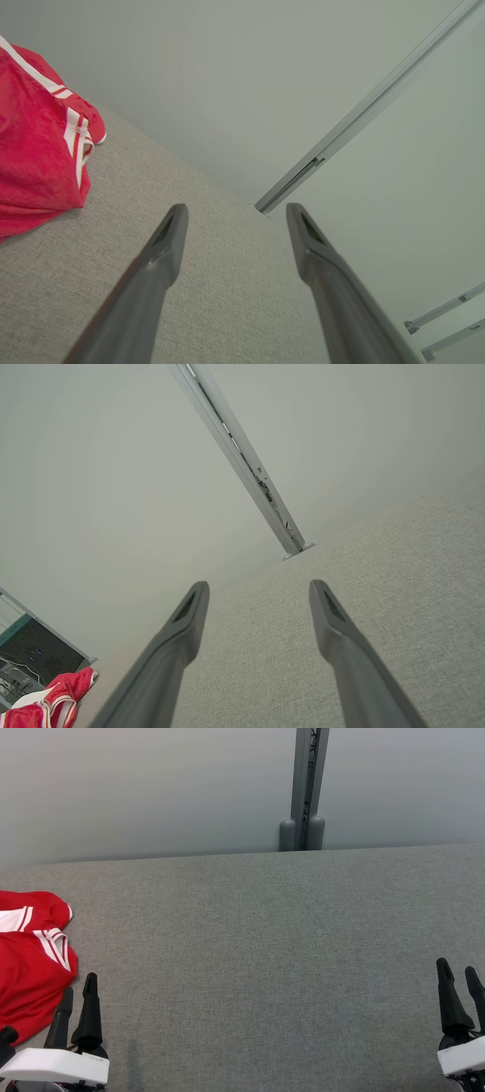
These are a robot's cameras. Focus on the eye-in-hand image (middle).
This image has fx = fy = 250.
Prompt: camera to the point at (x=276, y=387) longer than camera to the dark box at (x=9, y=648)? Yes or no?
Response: No.

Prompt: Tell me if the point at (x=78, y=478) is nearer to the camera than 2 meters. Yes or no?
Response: Yes.

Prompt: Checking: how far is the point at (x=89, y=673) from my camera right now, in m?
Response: 0.523

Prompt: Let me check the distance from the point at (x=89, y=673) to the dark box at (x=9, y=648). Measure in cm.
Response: 117.2

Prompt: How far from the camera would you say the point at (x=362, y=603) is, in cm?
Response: 26.5

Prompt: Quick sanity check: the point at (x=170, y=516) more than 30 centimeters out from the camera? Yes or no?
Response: Yes.

